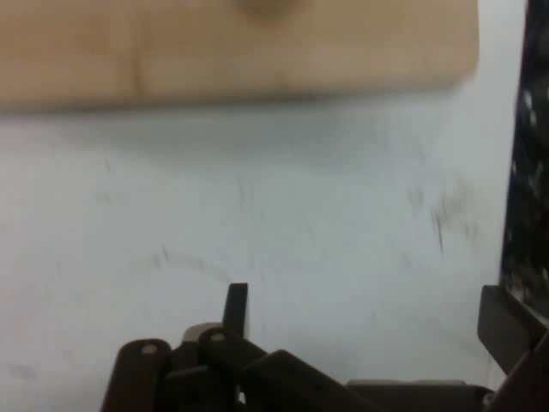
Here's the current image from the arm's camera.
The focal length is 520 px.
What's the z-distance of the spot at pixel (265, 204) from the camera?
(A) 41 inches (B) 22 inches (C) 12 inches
(C)
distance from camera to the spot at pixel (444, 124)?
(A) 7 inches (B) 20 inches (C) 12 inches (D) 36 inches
(C)
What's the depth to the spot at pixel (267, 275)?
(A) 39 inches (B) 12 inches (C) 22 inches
(B)
